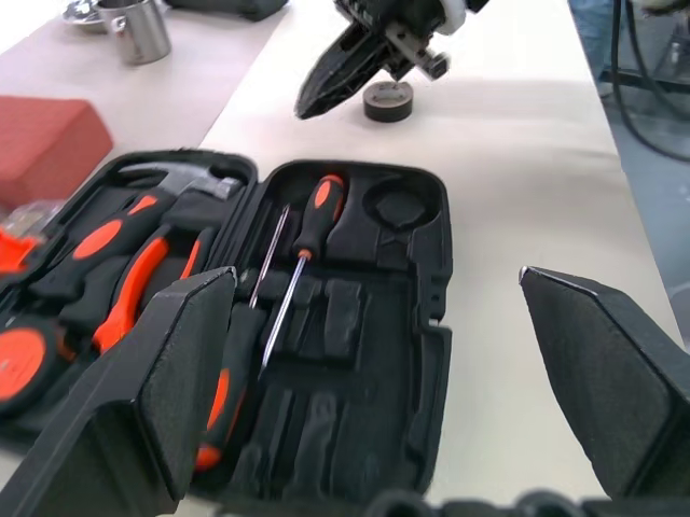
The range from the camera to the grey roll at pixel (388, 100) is 40.4 centimetres.
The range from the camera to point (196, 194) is 32.5 centimetres.
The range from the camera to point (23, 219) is 32.4 centimetres.
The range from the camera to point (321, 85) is 31.9 centimetres.
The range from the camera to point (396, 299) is 26.3 centimetres.
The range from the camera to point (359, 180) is 32.0 centimetres.
